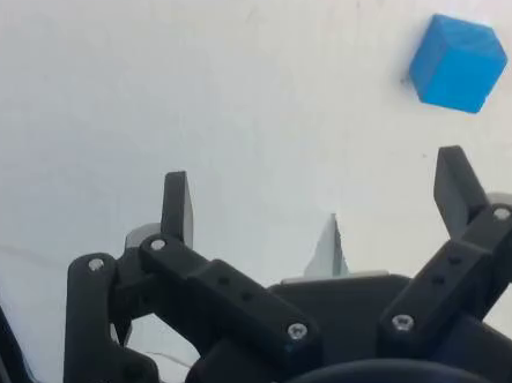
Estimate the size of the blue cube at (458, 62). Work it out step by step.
Physical span ~ 7.1 cm
Edge pixels: (440, 107), (475, 22)
Span in pixels = sqrt((475 - 440)**2 + (107 - 22)**2) = 92 px
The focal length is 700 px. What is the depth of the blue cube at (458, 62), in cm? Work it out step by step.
Depth = focal length * physical span / span in pixels = 700 * 7.1 / 92 = 54.0 cm
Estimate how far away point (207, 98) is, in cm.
60.1
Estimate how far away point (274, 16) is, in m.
0.548
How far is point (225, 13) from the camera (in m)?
0.547
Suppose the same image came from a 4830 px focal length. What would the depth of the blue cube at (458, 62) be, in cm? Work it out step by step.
Depth = focal length * physical span / span in pixels = 4830 * 7.1 / 92 = 372.8 cm
